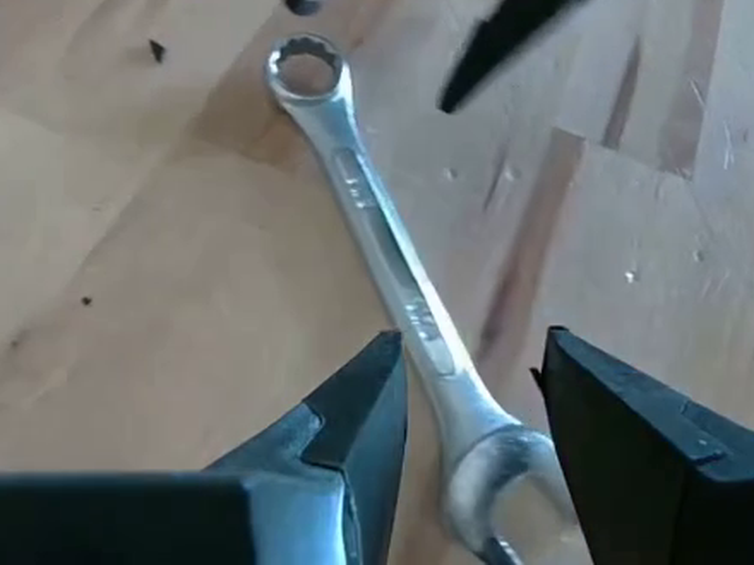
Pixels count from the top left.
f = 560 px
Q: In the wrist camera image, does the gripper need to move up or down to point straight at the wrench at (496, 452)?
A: Down.
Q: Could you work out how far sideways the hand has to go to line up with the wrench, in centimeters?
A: Right: 0.4 centimeters.
